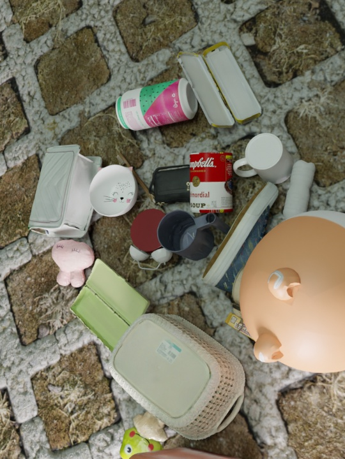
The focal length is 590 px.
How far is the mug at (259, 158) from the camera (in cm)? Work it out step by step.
Edges: (233, 164), (293, 164)
Physical span ≈ 11.7 cm
Apparent span = 293 - 233 = 60 px
Depth = focal length * physical span / apparent span = 590 * 11.7 / 60 = 115.0 cm
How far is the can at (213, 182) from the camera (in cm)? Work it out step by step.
Edges: (211, 152), (211, 212)
Physical span ≈ 12.1 cm
Apparent span = 212 - 152 = 60 px
Depth = focal length * physical span / apparent span = 590 * 12.1 / 60 = 119.0 cm
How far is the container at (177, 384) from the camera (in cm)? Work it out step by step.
Edges: (124, 333), (235, 417)
Physical span ≈ 26.0 cm
Apparent span = sqrt((235 - 124)^2 + (417 - 333)^2) = 139 px
Depth = focal length * physical span / apparent span = 590 * 26.0 / 139 = 110.4 cm
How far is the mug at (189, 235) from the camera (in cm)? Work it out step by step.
Edges: (156, 230), (229, 229)
Physical span ≈ 14.3 cm
Apparent span = sqrt((229 - 156)^2 + (230 - 229)^2) = 73 px
Depth = focal length * physical span / apparent span = 590 * 14.3 / 73 = 115.6 cm
